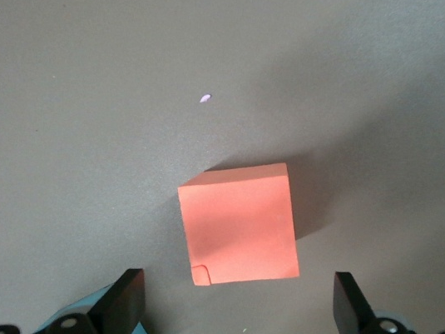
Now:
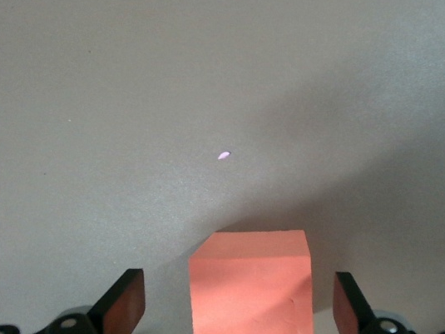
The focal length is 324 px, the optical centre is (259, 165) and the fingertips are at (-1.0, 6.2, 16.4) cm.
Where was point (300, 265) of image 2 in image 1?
[279, 184]
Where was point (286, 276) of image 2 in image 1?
[267, 196]
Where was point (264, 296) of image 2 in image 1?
[249, 214]
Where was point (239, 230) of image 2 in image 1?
[226, 168]
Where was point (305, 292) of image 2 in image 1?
[285, 208]
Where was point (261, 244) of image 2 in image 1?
[245, 174]
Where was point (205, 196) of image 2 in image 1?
[191, 139]
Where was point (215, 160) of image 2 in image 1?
[197, 103]
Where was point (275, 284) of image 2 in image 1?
[258, 203]
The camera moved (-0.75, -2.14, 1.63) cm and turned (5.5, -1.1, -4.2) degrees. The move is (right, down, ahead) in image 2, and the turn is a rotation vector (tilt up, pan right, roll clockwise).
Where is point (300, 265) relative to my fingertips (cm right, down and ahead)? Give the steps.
Match in image 1: (279, 184)
Lens distortion: small
With the camera's turn undone = (279, 184) rotated by (-5.5, 1.1, 4.2) degrees = (283, 217)
Disparity in y = 217 - 265 = -48 px
Pixels from centre = 217 - 165 = 52 px
Depth = (focal length * move down - pixels from centre * move ahead) / disparity = (324 * (-2.14) - 52 * 1.63) / (-48) = (-693.36 - 84.76) / (-48) = -778.12 / (-48) = 16.2 cm
Right of the camera = (x - centre x) * depth / focal length = (300 - 259) * 16.2 / 324 = 2.0 cm
Down from the camera = (y - centre y) * depth / focal length = (265 - 165) * 16.2 / 324 = 5.0 cm
Offset = (right, down, depth) - fingertips = (2.0, 5.0, 16.2) - (-1.0, 6.2, 16.4) = (3.0, -1.2, -0.2) cm
Between the fingers? maybe
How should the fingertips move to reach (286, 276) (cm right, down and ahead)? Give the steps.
Match in image 1: (267, 196)
Lens distortion: small
With the camera's turn undone = (267, 196) rotated by (-5.5, 1.1, 4.2) degrees = (270, 229)
Disparity in y = 229 - 276 = -47 px
Pixels from centre = 229 - 165 = 64 px
Depth = (focal length * move down - pixels from centre * move ahead) / disparity = (324 * (-2.14) - 64 * 1.63) / (-47) = (-693.36 - 104.32) / (-47) = -797.68 / (-47) = 17.0 cm
Right of the camera = (x - centre x) * depth / focal length = (286 - 259) * 17.0 / 324 = 1.4 cm
Down from the camera = (y - centre y) * depth / focal length = (276 - 165) * 17.0 / 324 = 5.8 cm
Offset = (right, down, depth) - fingertips = (1.4, 5.8, 17.0) - (-1.0, 6.2, 16.4) = (2.4, -0.4, 0.6) cm
Between the fingers? maybe
